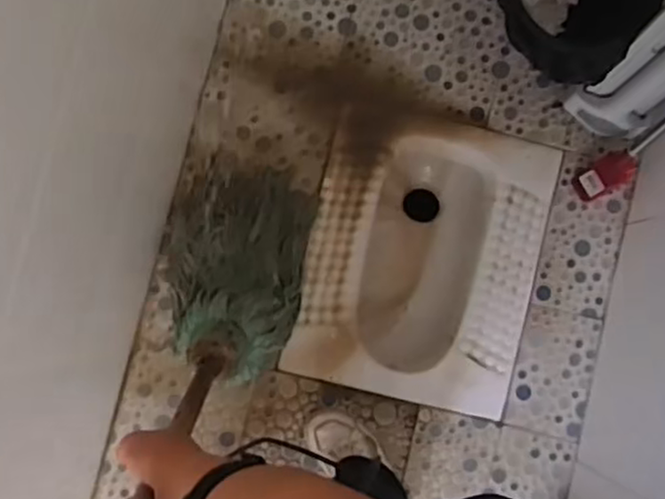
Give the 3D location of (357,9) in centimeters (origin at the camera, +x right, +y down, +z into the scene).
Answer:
(4.8, -42.7, 128.1)

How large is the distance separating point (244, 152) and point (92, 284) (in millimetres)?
366

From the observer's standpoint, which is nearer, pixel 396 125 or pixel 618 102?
pixel 618 102

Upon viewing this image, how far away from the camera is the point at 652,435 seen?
109.6 centimetres

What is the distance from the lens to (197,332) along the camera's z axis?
1025 millimetres

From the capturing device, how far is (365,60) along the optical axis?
127.6cm

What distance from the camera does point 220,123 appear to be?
125.2cm

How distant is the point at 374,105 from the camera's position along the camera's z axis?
1.28 metres

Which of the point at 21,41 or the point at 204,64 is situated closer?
the point at 21,41

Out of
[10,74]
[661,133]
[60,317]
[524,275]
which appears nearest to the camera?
[10,74]

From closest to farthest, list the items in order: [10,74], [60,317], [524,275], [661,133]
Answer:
[10,74], [60,317], [661,133], [524,275]

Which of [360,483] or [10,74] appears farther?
[360,483]

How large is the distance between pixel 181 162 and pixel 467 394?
64.3 centimetres

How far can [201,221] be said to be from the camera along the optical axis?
1.21m

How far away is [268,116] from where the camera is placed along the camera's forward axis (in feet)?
4.07

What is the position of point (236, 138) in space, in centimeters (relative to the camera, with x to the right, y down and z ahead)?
(-16.1, -18.9, 123.1)

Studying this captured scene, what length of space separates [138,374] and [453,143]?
0.69 metres

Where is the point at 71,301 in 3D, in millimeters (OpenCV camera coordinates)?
(-330, 67, 914)

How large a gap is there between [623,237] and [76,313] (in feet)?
2.98

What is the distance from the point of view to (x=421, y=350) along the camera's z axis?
127.9 cm

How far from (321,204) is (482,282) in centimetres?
32.1

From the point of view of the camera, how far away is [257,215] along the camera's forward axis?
1.21 meters

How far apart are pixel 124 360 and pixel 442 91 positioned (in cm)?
72.5
